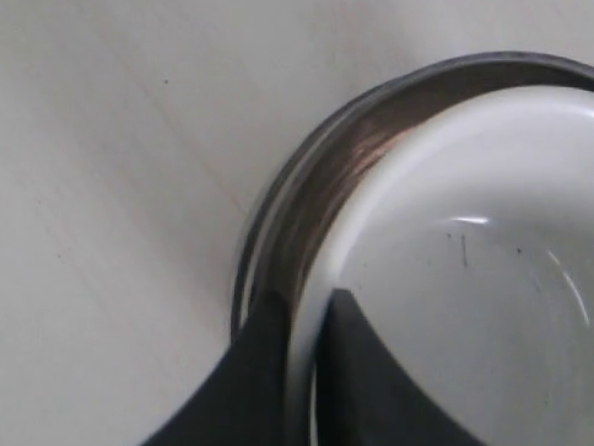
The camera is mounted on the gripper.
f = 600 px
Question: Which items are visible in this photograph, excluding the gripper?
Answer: A white bowl, a metal dish, and a pale surface.

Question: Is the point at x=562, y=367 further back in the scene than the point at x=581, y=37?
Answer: No.

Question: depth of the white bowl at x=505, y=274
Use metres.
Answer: Roughly 0.165 meters.

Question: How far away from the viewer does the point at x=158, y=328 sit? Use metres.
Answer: Roughly 0.205 meters.

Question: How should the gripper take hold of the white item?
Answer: Pinch its rim gently, one finger inside.

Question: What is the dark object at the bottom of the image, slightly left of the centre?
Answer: It appears to be the dark, blurred fingers of the gripper.

